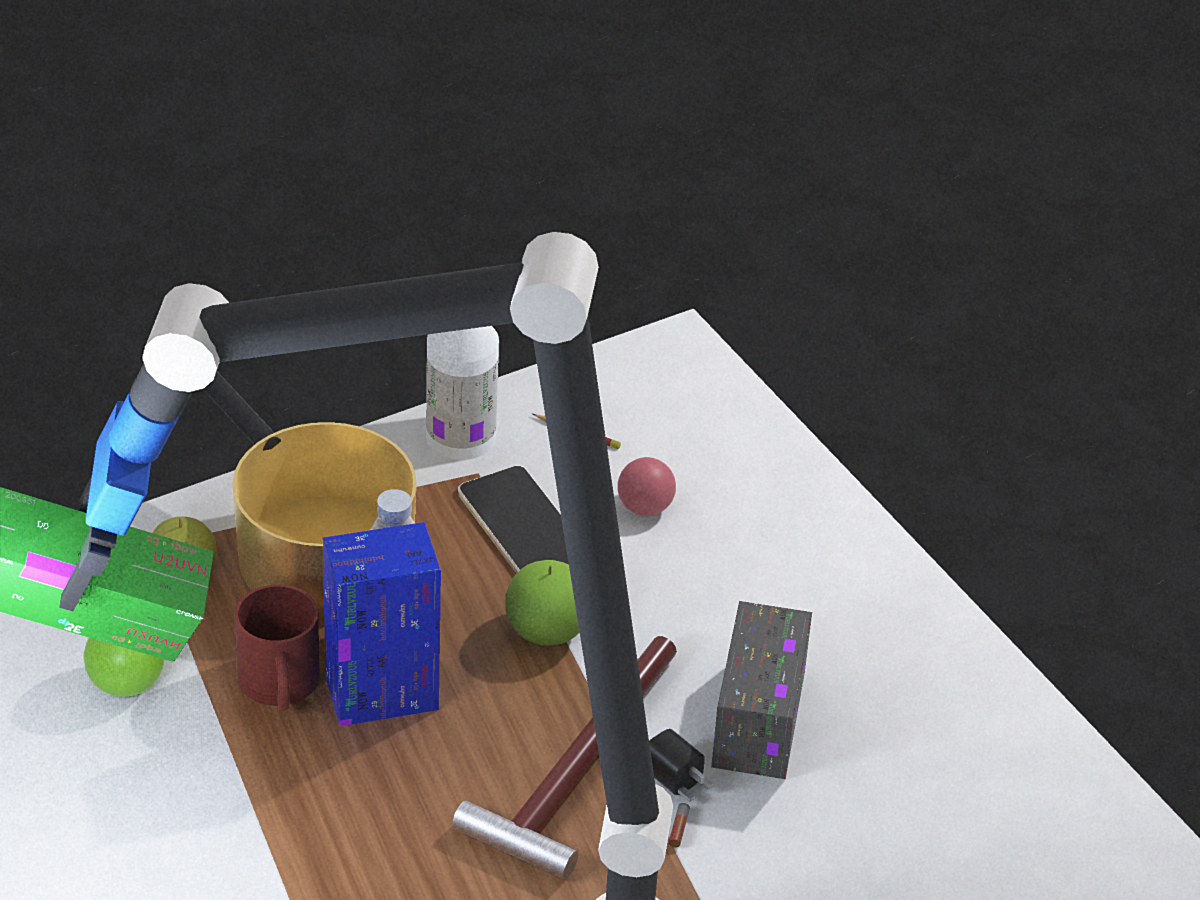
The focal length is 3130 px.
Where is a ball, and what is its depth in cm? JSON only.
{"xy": [646, 486], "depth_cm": 298.7}
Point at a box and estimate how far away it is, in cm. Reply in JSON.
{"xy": [761, 690], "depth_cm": 274.9}
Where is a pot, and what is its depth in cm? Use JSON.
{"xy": [304, 491], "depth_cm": 300.8}
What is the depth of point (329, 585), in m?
2.730
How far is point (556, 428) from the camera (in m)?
2.235
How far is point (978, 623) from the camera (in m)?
2.936
